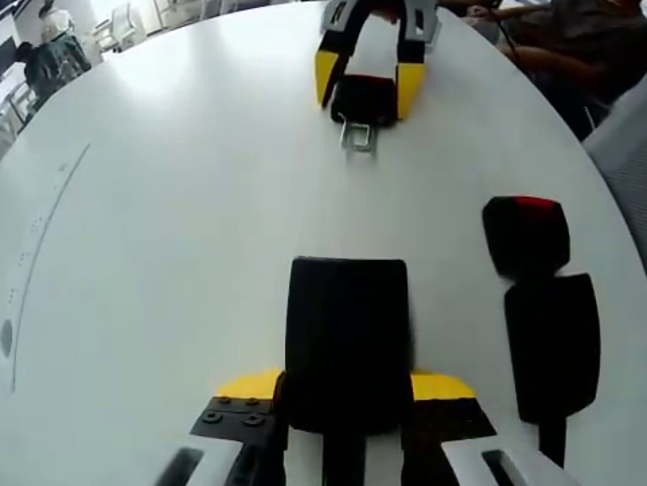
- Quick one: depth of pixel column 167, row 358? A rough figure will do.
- approx. 13 cm
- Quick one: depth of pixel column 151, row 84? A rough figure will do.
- approx. 30 cm
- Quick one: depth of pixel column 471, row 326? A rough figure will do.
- approx. 13 cm
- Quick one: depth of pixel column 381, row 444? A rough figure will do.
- approx. 11 cm
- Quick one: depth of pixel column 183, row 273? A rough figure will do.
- approx. 16 cm
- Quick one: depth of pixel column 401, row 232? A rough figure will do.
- approx. 16 cm
